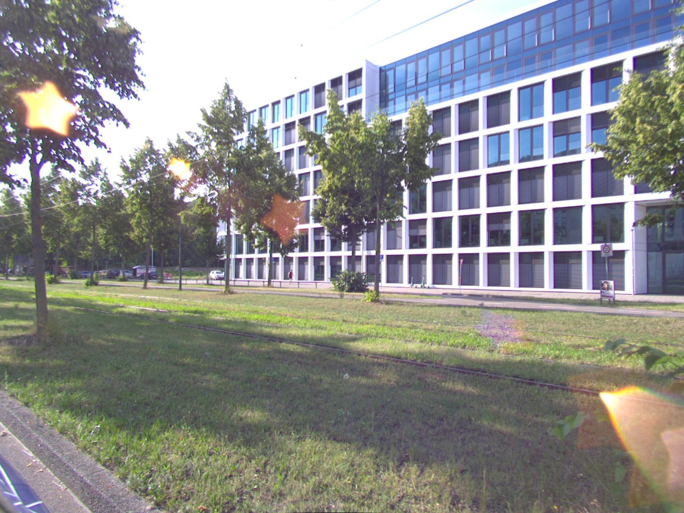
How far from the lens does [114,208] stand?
3500 centimetres

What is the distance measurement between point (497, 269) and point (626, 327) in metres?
27.8

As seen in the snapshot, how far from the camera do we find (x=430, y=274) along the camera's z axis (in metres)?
41.1

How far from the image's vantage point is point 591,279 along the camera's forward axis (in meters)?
32.4

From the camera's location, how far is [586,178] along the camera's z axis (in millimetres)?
32615

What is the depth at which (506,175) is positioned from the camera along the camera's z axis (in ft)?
121

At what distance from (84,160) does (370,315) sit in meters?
9.01

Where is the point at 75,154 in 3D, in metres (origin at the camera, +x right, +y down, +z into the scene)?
(-4.43, -1.64, 7.03)

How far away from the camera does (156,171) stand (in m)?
29.7

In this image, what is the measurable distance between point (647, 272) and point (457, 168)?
17.0 meters

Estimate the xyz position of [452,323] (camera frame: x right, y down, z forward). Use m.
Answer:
(2.98, 1.75, 11.48)

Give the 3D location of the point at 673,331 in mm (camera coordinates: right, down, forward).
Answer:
(7273, 1608, 9427)

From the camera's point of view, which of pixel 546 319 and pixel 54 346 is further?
pixel 546 319

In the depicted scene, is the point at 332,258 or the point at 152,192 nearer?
the point at 152,192

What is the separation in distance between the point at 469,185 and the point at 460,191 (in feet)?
2.94

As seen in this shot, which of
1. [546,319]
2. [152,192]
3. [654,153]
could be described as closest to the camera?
[654,153]

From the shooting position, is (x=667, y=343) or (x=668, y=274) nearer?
(x=667, y=343)

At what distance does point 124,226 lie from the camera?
3610 centimetres

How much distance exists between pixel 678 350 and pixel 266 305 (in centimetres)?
1357

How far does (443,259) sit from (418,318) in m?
29.0

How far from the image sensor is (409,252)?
42618mm

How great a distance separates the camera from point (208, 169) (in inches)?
846

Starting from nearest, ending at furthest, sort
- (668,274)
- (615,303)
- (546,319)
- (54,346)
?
(54,346)
(546,319)
(615,303)
(668,274)
